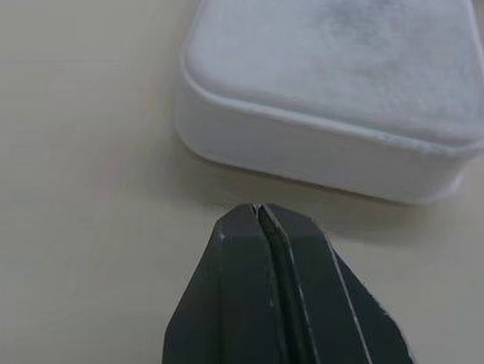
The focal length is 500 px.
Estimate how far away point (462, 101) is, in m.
0.115
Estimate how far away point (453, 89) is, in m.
0.116
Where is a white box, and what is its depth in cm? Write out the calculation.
Position in the image: (340, 47)
Endpoints: (186, 42), (480, 42)
Size in pixels = 480 − 186 = 294 px
Real size ≈ 7.7 cm
Distance = focal length × real size / size in pixels = 500 × 7.7 / 294 = 13.1 cm
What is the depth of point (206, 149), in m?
0.125
